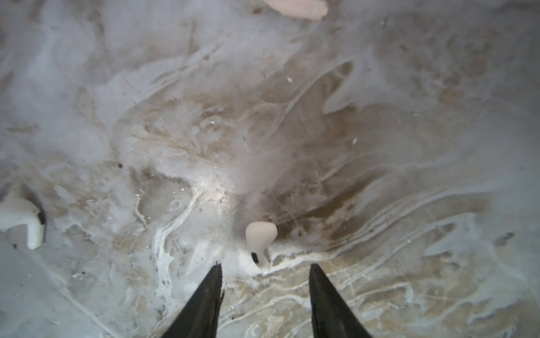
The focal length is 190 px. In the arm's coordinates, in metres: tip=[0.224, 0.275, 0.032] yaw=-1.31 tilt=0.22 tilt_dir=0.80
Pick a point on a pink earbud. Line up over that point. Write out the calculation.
Pink earbud: at (261, 234)
Going straight down, the gripper lands at: (266, 252)
Gap right in the picture ≈ -0.003 m
Gap up in the picture ≈ 0.013 m
Picture right, in the arm's axes = (cos(yaw), sin(yaw)) = (cos(-1.31), sin(-1.31)) = (0.258, -0.966)
Picture up, in the arm's axes = (-sin(yaw), cos(yaw)) = (0.966, 0.258)
Move = gap right * picture right + gap up * picture up = -0.003 * (0.258, -0.966) + 0.013 * (0.966, 0.258) = (0.012, 0.006) m
New position = tip + move = (0.224, 0.275) + (0.012, 0.006) = (0.236, 0.281) m
Length of the move = sqrt(0.012^2 + 0.006^2) = 0.013 m
Already lined up (within 0.02 m)? 0.013 < 0.02, so yes
